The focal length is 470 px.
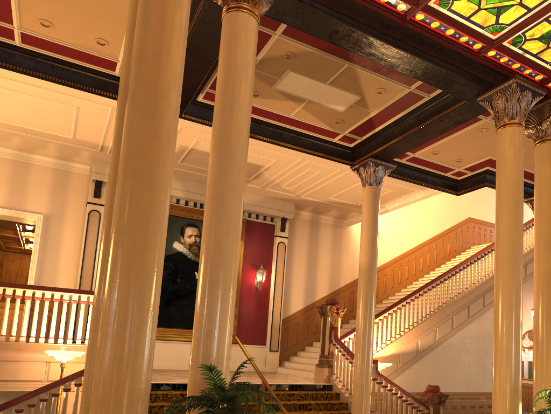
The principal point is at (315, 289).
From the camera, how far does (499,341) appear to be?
602 cm

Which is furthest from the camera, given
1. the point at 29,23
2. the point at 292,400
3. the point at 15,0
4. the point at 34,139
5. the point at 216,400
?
the point at 34,139

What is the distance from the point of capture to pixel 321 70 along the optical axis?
6745mm

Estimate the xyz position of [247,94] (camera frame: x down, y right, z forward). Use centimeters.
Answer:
(-183, -63, 437)

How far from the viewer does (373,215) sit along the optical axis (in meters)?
9.00

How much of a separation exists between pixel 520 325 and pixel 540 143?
275 centimetres

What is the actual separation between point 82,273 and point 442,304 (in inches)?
351

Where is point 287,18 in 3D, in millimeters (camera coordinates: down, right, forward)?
(-3061, -328, 5276)

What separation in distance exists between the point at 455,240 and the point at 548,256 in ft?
36.2

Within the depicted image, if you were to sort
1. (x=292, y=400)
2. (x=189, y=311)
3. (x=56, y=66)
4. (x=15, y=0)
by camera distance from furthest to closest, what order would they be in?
1. (x=189, y=311)
2. (x=292, y=400)
3. (x=56, y=66)
4. (x=15, y=0)

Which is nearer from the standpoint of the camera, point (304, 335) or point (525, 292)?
point (304, 335)

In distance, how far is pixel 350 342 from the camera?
1015 centimetres

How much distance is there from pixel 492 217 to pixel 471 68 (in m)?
13.1

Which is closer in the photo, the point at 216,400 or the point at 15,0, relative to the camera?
the point at 216,400

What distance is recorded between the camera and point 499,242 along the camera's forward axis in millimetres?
6198

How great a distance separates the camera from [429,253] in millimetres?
16612

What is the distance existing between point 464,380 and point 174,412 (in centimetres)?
998

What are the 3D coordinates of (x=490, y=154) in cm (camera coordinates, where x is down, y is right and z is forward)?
(-268, 350, 928)

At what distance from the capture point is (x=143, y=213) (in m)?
3.01

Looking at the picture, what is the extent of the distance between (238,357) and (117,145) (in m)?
9.26

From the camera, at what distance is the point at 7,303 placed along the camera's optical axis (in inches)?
281

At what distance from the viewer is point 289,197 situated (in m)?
12.9

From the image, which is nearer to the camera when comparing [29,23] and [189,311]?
[29,23]
